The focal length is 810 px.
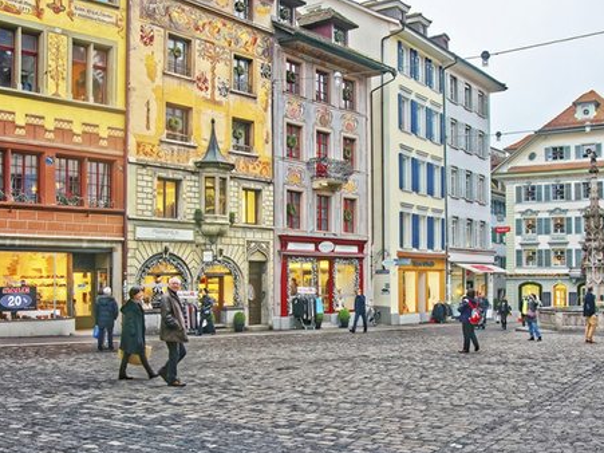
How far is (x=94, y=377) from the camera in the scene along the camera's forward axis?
15.0 m

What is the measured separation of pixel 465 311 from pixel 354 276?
19.7 meters

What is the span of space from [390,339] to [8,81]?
15568mm

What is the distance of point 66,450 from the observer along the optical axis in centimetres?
817

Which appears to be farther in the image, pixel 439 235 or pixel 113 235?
pixel 439 235

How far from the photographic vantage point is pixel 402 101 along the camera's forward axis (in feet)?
149

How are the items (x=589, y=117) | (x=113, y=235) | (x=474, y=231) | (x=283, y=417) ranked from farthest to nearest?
1. (x=589, y=117)
2. (x=474, y=231)
3. (x=113, y=235)
4. (x=283, y=417)

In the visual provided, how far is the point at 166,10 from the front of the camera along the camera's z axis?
31705 mm

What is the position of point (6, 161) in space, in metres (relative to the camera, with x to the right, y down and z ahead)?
(-9.64, -2.10, 26.74)

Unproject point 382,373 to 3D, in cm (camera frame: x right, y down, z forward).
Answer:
(162, 295, 1613)

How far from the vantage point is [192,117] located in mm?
32579

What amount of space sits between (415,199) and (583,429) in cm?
3748

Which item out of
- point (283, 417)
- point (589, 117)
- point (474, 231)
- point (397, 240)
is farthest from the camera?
point (589, 117)

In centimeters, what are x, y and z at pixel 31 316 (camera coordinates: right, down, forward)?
(-900, 302, 2705)

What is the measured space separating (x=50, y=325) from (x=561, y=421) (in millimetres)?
20902

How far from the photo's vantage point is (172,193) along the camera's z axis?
31828mm

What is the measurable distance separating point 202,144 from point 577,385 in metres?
21.6

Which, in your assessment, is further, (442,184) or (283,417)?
(442,184)

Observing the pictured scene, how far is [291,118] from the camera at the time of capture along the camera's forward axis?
37.4m

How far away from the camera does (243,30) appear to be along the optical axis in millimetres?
34939

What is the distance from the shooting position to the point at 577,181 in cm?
6798

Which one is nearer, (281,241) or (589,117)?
(281,241)

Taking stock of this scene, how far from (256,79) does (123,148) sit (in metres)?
7.90
